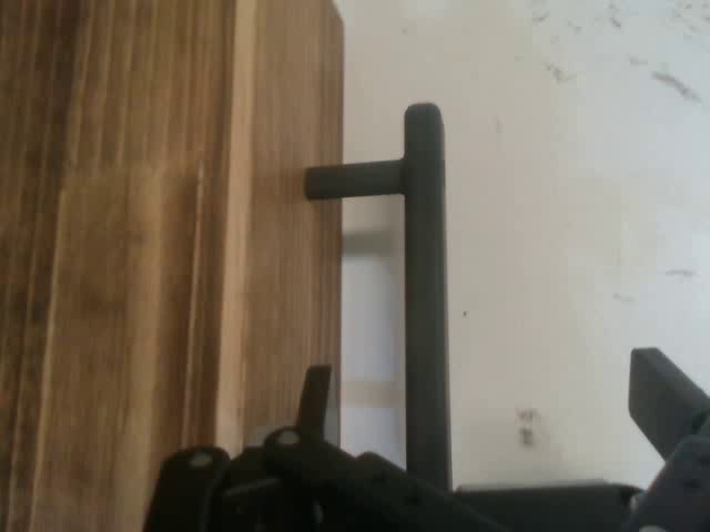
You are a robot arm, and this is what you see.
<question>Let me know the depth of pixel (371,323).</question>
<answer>12.6 inches.</answer>
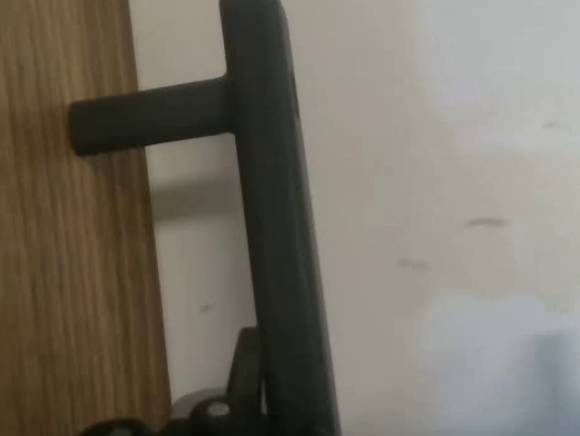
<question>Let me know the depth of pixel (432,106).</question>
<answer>9.5 inches.</answer>
